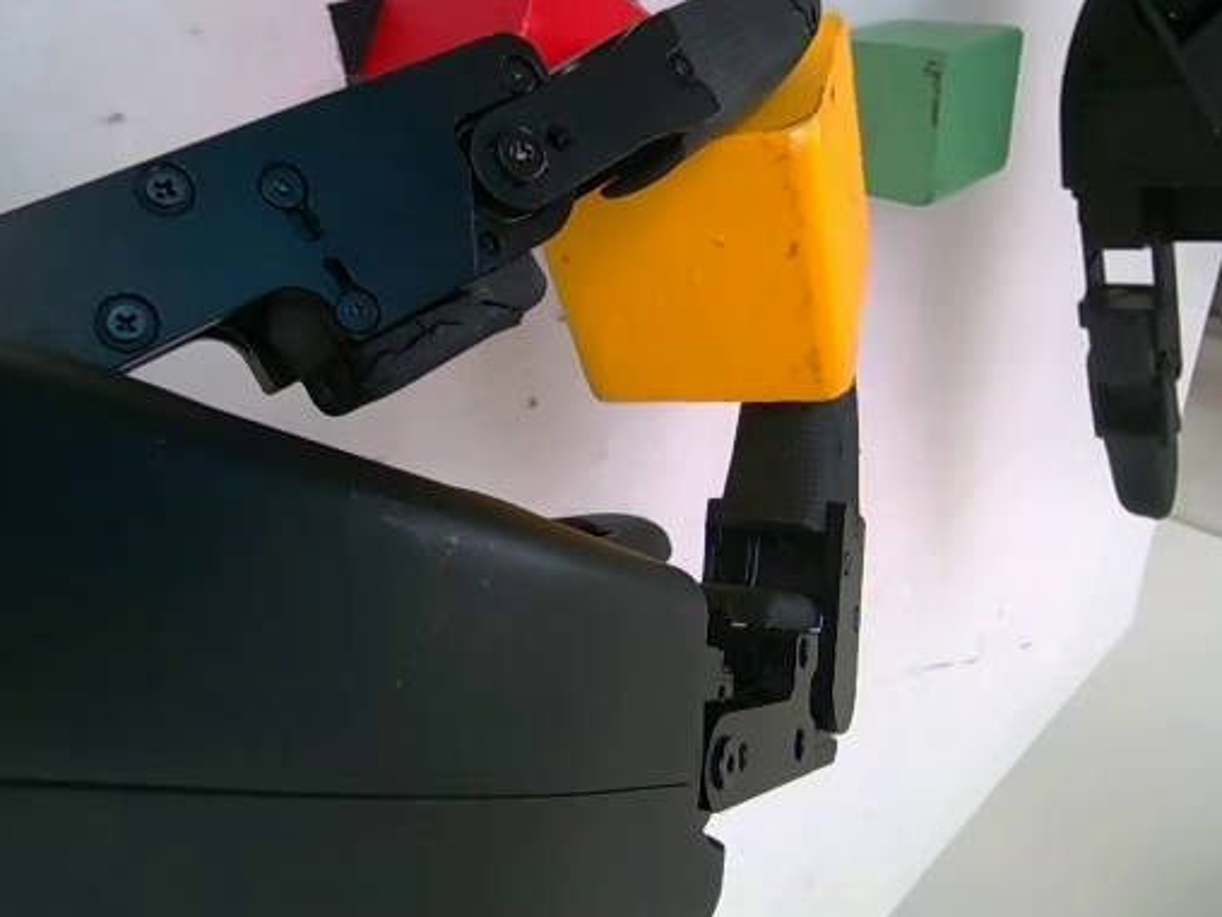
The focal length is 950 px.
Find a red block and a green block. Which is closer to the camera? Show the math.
Red block: at (446, 1), depth ≈ 17.9 cm
Green block: at (936, 85), depth ≈ 28.4 cm
Comparison: 17.9 < 28.4
Answer: red block
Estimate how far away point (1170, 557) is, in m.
1.212
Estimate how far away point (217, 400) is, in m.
0.195
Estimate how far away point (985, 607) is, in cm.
57.2
